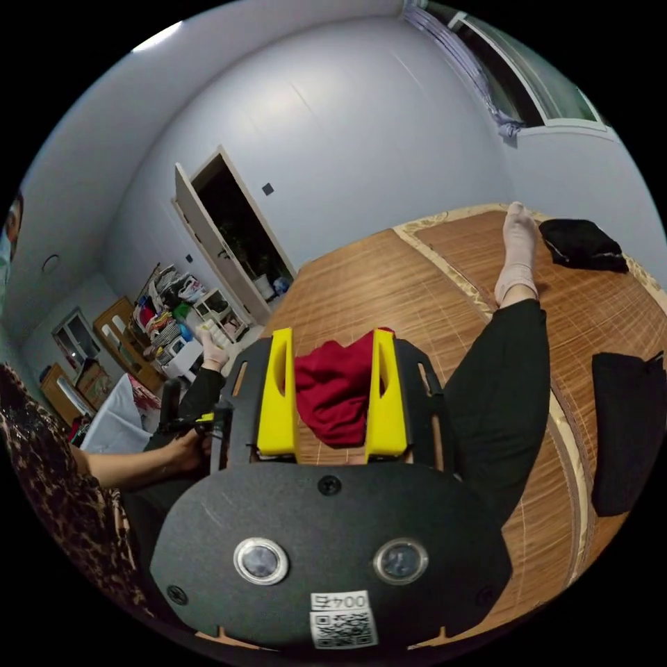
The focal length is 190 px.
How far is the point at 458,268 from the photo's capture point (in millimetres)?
648

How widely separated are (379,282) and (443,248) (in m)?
0.406

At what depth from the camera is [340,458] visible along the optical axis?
0.351 metres

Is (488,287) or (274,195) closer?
(488,287)

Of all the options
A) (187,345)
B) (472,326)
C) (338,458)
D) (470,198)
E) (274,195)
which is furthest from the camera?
(187,345)

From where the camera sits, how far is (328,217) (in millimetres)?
2075

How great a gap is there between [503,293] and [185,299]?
3.565 meters

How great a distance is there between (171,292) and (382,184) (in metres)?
3.381

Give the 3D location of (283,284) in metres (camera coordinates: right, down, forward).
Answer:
(-0.976, -1.062, 3.760)

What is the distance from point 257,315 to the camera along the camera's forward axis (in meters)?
3.011

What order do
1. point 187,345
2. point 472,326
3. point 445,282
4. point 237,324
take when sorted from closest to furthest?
1. point 472,326
2. point 445,282
3. point 187,345
4. point 237,324

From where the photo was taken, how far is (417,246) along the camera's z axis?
0.983 metres

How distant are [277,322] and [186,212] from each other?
2.778m

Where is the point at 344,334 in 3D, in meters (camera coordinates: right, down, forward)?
(0.046, -0.009, 0.678)

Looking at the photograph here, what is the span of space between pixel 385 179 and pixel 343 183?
473 mm

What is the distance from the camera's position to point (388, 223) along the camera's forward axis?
6.494 ft

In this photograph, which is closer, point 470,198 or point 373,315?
point 373,315

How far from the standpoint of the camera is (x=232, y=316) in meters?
3.105

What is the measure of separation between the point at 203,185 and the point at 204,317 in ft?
7.368

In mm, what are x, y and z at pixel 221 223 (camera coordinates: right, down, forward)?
(-2088, -2164, 2968)

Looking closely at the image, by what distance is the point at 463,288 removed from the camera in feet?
1.815

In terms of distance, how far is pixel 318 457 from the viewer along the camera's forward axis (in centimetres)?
37.1

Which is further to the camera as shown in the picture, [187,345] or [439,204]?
[187,345]
